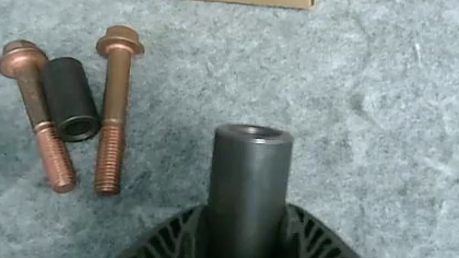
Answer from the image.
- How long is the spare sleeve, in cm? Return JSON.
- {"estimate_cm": 3.8}
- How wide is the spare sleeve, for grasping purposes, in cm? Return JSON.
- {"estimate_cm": 1.8}
